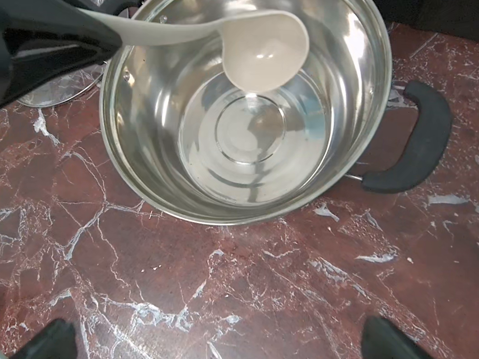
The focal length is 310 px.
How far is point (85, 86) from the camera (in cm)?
47.3
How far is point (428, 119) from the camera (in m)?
0.210
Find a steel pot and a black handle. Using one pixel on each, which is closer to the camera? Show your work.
Steel pot: pixel (226, 155), depth ≈ 37.6 cm
Black handle: pixel (409, 172), depth ≈ 20.4 cm
Comparison: 20.4 < 37.6
Closer to the camera: black handle
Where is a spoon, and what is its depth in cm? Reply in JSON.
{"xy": [266, 42], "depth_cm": 30.8}
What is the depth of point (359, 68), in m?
0.272
